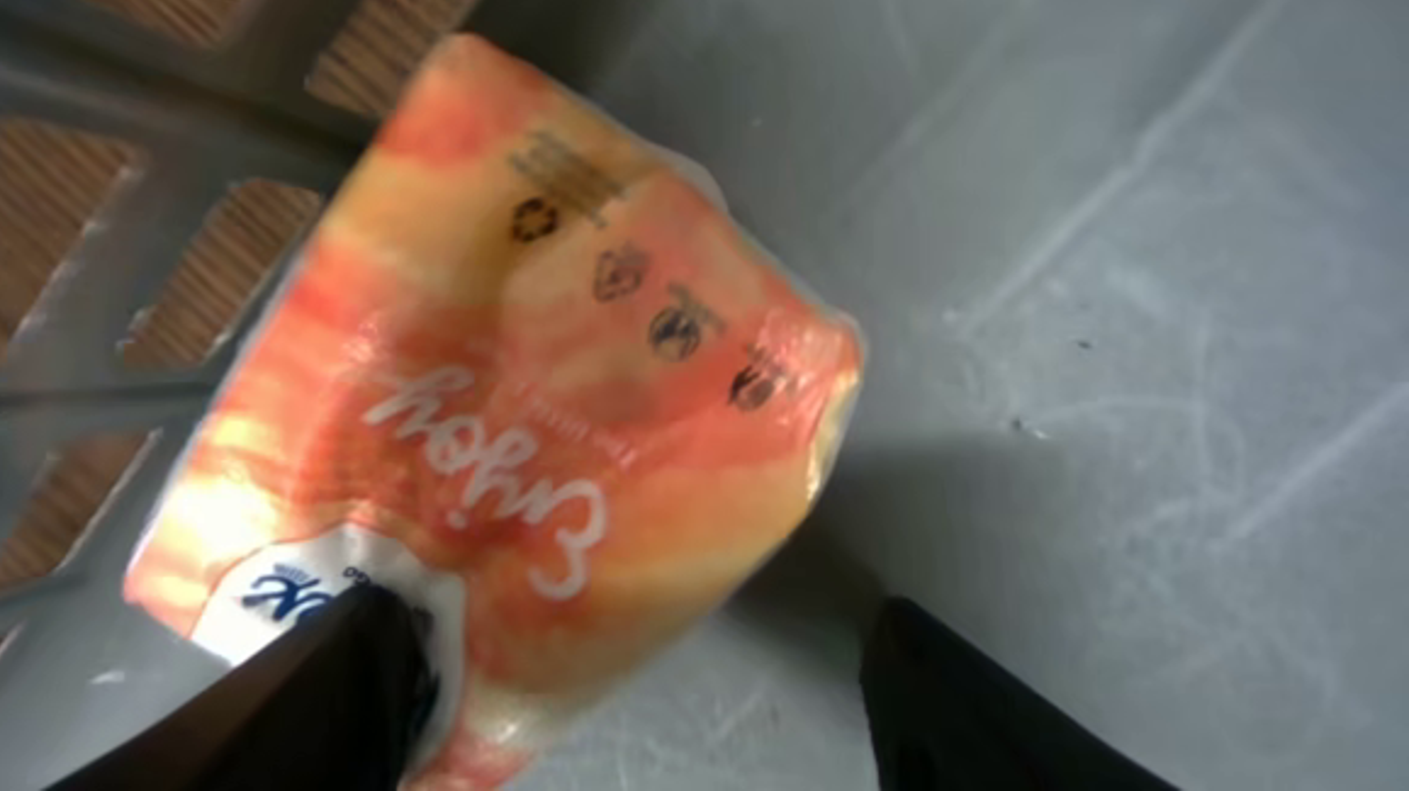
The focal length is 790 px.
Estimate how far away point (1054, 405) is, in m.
0.092
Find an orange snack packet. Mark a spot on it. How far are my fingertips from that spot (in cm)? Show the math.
Where the fingertips would meet: at (626, 635), depth ≈ 9.5 cm
Orange snack packet: at (519, 434), depth ≈ 7.9 cm
Forward = object depth − fingertip depth = 7.9 − 9.5 = -1.6 cm
Right of the fingertips ≈ -1.0 cm
Down from the fingertips ≈ -2.6 cm
Straight-line distance = √(forward² + right² + down²) = √((-1.6)² + (-1.0)² + (-2.6)²) = 3.2 cm
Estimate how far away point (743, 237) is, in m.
0.076
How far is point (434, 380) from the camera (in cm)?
7.9
